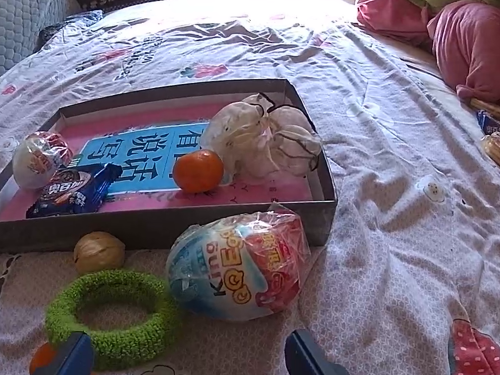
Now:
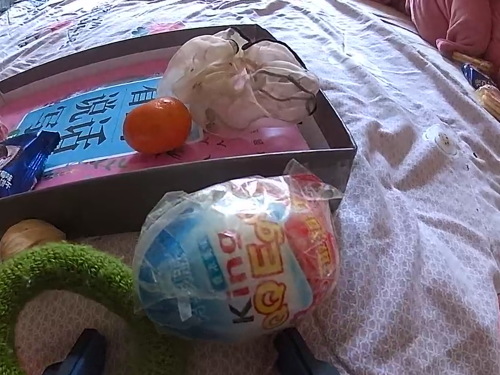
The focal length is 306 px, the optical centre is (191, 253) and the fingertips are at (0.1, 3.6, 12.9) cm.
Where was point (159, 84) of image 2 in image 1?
[202, 132]
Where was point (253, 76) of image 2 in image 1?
[273, 136]
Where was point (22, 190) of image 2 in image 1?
[92, 209]
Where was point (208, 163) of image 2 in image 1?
[230, 207]
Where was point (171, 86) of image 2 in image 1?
[210, 140]
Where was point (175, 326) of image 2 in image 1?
[182, 300]
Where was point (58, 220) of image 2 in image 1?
[120, 234]
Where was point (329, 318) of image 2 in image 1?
[310, 316]
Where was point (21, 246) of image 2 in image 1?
[93, 250]
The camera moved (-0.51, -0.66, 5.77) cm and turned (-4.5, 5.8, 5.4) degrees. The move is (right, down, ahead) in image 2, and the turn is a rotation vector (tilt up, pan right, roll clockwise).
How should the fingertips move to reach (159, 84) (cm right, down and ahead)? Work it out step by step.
Same point in image 1: (202, 132)
Lens distortion: too large to triangulate
Depth by eye ≈ 17.0 cm
Right of the camera ≈ -2.0 cm
Down from the camera ≈ -10.6 cm
From the fingertips = (right, down, depth) - fingertips = (-2.0, -10.6, 17.0) - (0.1, 3.6, 12.9) = (-2.1, -14.2, 4.1) cm
Is that point where the fingertips would close? no
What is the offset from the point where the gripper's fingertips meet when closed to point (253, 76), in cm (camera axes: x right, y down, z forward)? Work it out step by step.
Same point in image 1: (273, 136)
Lens distortion: too large to triangulate
Depth by eye ≈ 14.5 cm
Right of the camera ≈ 3.4 cm
Down from the camera ≈ -9.7 cm
From the fingertips = (right, down, depth) - fingertips = (3.4, -9.7, 14.5) - (0.1, 3.6, 12.9) = (3.3, -13.3, 1.6) cm
Is that point where the fingertips would close? no
